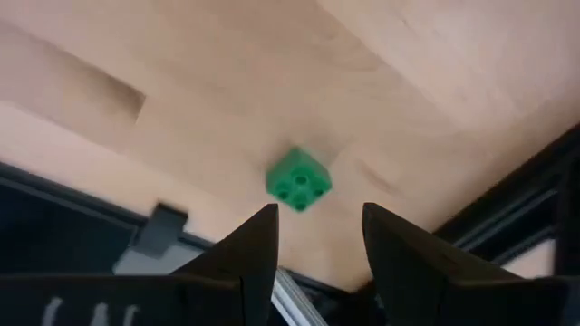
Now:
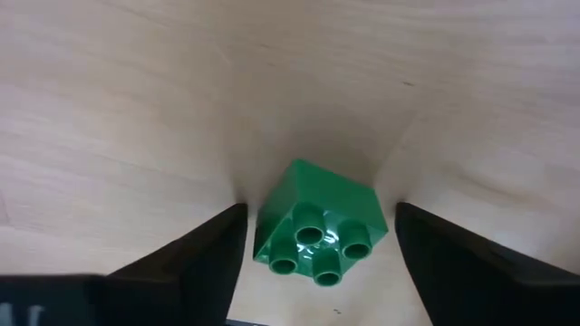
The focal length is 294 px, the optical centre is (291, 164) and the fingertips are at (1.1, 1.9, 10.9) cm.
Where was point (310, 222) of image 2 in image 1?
[303, 174]
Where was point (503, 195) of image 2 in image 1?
[384, 183]
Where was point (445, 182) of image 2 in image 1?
[360, 173]
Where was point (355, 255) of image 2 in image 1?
[317, 194]
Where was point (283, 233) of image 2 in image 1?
[283, 180]
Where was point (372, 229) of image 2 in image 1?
[326, 184]
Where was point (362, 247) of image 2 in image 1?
[320, 191]
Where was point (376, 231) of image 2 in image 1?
[328, 186]
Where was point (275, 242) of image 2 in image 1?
[279, 184]
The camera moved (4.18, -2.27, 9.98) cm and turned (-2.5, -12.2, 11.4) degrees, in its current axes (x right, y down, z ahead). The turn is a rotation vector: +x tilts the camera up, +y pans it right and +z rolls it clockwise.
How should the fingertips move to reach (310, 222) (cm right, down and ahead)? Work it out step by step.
Same point in image 1: (303, 174)
Lens distortion: small
Corrected for the turn = (303, 174) rotated by (2.5, 12.2, -11.4) degrees = (367, 152)
Disparity in y = 152 - 222 = -70 px
Pixels from centre = 152 - 164 = -12 px
Depth = (focal length * move down - pixels from centre * move ahead) / disparity = (294 * (-2.27) - (-12) * 9.98) / (-70) = (-667.38 - (-119.76)) / (-70) = -547.62 / (-70) = 7.8 cm
Right of the camera = (x - centre x) * depth / focal length = (310 - 291) * 7.8 / 294 = 0.5 cm
Down from the camera = (y - centre y) * depth / focal length = (222 - 164) * 7.8 / 294 = 1.5 cm
From the fingertips = (right, down, depth) - fingertips = (0.5, 1.5, 7.8) - (1.1, 1.9, 10.9) = (-0.6, -0.4, -3.1) cm
Would the fingertips close on that exact spot? maybe
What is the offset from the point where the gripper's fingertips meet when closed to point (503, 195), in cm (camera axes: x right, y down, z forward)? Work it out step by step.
Same point in image 1: (384, 183)
Lens distortion: small
Corrected for the turn = (384, 183) rotated by (2.5, 12.2, -11.4) degrees = (459, 144)
Disparity in y = 144 - 195 = -51 px
Pixels from centre = 144 - 164 = -20 px
Depth = (focal length * move down - pixels from centre * move ahead) / disparity = (294 * (-2.27) - (-20) * 9.98) / (-51) = (-667.38 - (-199.6)) / (-51) = -467.78 / (-51) = 9.2 cm
Right of the camera = (x - centre x) * depth / focal length = (503 - 291) * 9.2 / 294 = 6.6 cm
Down from the camera = (y - centre y) * depth / focal length = (195 - 164) * 9.2 / 294 = 1.0 cm
From the fingertips = (right, down, depth) - fingertips = (6.6, 1.0, 9.2) - (1.1, 1.9, 10.9) = (5.5, -0.9, -1.7) cm
Would the fingertips close on that exact spot? no
